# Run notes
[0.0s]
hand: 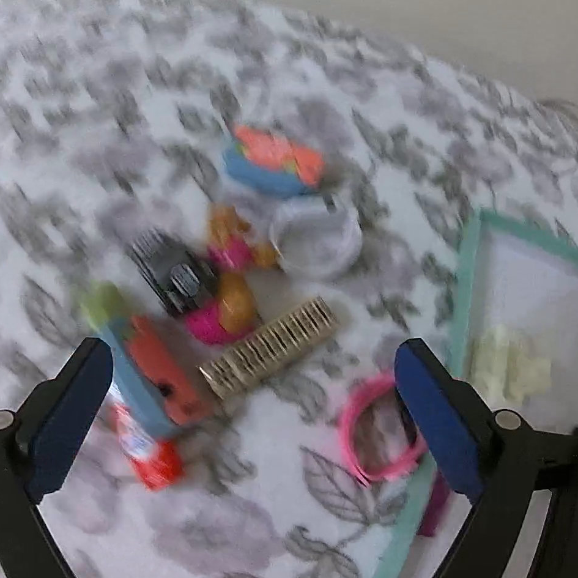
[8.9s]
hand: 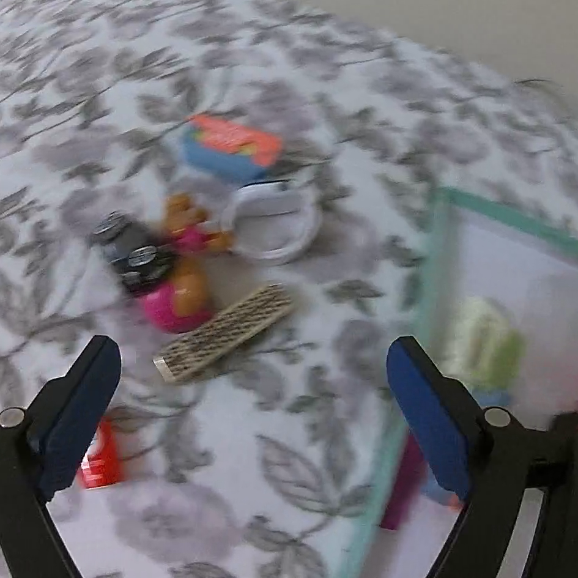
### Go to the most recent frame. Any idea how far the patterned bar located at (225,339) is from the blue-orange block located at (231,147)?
around 13.0 cm

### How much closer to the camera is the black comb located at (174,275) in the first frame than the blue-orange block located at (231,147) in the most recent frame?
6.2 cm

